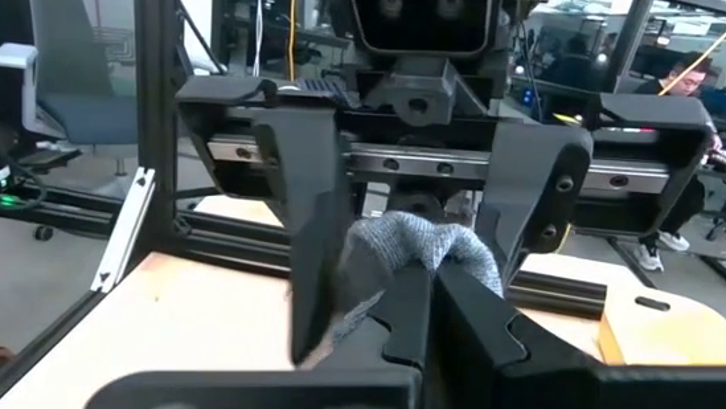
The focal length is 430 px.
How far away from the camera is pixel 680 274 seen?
276.3cm

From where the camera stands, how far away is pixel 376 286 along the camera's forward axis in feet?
0.348

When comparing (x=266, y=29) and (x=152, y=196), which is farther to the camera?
(x=266, y=29)

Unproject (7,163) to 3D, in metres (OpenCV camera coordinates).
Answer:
(-0.473, -0.055, 0.605)

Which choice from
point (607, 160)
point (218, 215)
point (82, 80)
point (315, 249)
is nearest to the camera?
point (315, 249)

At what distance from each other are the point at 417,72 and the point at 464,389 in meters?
0.112

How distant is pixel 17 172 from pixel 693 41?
159.71 inches

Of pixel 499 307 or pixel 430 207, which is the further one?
pixel 430 207

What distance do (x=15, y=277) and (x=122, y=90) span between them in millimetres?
1053

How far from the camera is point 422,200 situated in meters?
0.163

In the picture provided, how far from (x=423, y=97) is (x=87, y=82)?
2.375 meters

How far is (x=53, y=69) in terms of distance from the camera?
1908mm

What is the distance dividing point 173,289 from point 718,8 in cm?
421.3

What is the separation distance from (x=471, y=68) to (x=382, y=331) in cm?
11.5

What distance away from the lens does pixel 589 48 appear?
10.799 feet

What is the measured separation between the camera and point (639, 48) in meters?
3.150

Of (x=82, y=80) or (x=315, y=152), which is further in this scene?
(x=82, y=80)

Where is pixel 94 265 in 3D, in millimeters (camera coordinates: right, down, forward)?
(-333, 76, 558)

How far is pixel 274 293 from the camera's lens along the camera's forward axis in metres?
0.545

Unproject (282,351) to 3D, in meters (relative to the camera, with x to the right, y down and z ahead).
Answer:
(-0.084, 0.155, 0.459)

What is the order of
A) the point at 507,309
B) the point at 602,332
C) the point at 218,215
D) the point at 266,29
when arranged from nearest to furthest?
the point at 507,309 < the point at 602,332 < the point at 218,215 < the point at 266,29

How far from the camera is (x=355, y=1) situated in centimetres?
13.9

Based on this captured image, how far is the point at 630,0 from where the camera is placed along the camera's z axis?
10.213ft
